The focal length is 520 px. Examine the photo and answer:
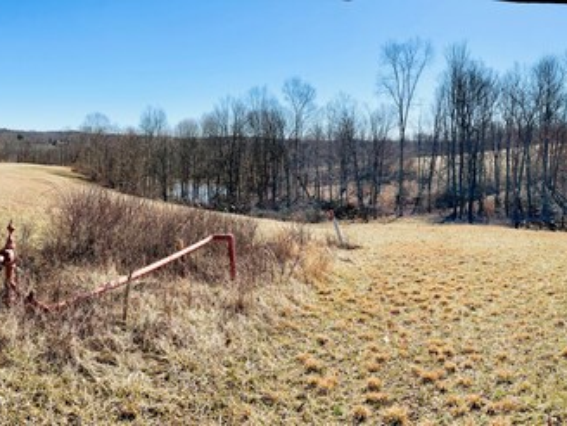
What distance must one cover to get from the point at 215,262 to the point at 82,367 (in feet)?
12.9

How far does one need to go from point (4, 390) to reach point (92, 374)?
0.76 metres

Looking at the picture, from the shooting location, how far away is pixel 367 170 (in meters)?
49.8

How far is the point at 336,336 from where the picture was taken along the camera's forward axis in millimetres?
6465

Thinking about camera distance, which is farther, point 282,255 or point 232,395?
point 282,255

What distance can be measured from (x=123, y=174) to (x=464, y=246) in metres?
32.5

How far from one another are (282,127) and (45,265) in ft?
149

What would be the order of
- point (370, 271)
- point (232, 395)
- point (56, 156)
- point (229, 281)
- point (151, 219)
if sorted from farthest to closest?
1. point (56, 156)
2. point (370, 271)
3. point (151, 219)
4. point (229, 281)
5. point (232, 395)

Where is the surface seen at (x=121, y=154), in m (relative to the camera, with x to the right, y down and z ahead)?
(-17.33, -6.21, 53.99)

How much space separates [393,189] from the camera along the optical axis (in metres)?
51.7

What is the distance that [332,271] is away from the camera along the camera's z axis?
10212 mm

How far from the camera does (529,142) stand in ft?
129

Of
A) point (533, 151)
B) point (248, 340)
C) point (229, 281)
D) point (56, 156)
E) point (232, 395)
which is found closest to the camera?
point (232, 395)

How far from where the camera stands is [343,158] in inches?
1877

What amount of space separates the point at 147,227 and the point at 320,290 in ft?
10.1

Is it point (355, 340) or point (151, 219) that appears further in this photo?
point (151, 219)

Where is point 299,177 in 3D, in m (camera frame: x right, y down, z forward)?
(1.29, -3.32, 49.95)

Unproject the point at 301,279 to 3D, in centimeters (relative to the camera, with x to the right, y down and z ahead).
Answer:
(26, 111, 888)

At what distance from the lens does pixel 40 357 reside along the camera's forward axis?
4569 mm

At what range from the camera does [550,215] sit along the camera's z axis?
120 ft

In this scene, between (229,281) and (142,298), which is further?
(229,281)

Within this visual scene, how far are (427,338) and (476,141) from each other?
122 feet

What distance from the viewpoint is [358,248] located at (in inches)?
564
